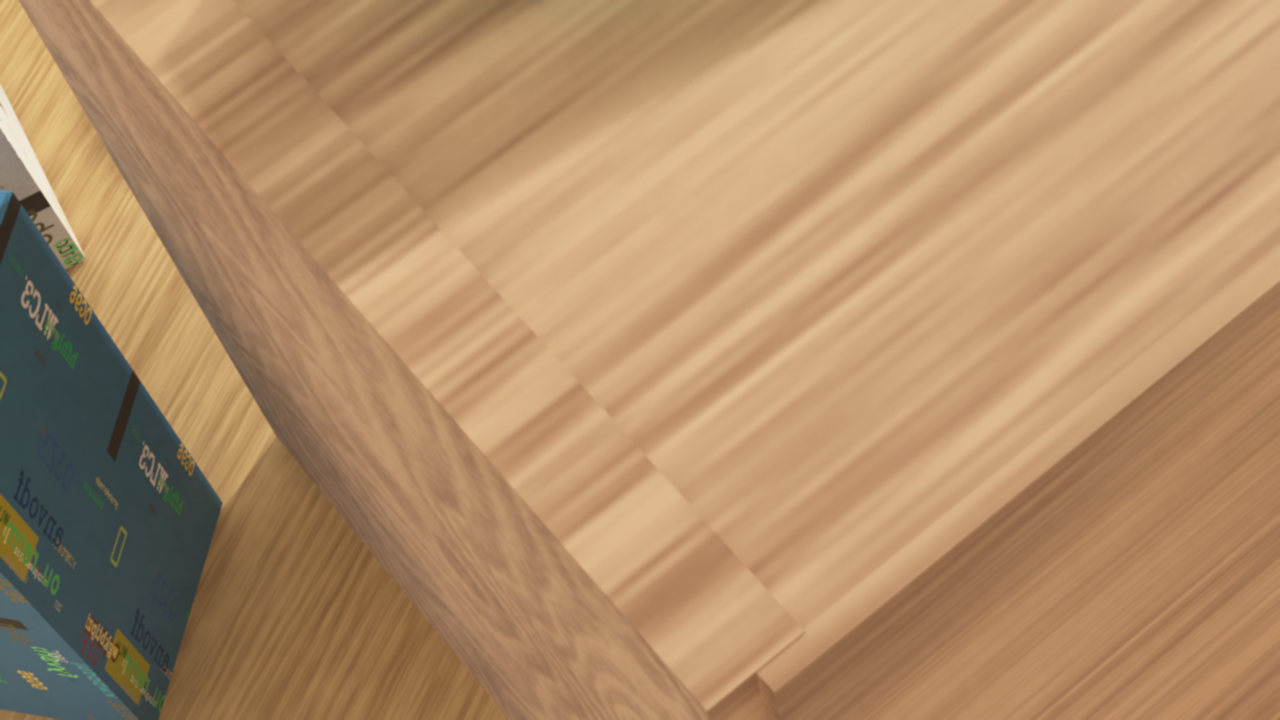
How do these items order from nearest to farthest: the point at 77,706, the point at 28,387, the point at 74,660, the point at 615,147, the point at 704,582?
the point at 704,582 → the point at 615,147 → the point at 28,387 → the point at 74,660 → the point at 77,706

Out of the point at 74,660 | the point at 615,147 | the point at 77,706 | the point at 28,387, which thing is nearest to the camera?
the point at 615,147

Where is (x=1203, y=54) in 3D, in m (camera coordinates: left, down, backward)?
(-0.076, -0.041, -0.339)

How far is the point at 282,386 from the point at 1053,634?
7.76 inches

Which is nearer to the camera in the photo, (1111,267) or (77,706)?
(1111,267)

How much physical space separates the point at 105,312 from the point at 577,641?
1.011 feet

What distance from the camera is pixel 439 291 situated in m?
0.336

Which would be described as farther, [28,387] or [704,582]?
[28,387]

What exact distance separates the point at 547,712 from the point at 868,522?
0.612 ft

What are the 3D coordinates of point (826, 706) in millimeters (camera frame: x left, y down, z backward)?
(-24, 45, -325)

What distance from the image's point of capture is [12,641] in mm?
542

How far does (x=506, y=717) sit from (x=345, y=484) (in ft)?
0.258

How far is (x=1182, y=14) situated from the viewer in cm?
34.2

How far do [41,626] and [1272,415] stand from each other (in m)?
0.274

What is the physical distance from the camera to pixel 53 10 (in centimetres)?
41.5

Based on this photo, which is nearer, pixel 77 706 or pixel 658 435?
pixel 658 435

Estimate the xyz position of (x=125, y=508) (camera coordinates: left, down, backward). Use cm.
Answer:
(11.4, 3.3, -55.6)

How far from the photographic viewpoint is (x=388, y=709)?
58.9cm

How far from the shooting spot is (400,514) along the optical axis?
1.569 feet

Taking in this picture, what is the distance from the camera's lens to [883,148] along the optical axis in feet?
1.109

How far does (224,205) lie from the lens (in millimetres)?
389

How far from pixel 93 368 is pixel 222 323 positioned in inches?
1.14

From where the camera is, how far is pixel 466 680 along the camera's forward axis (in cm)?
59.0
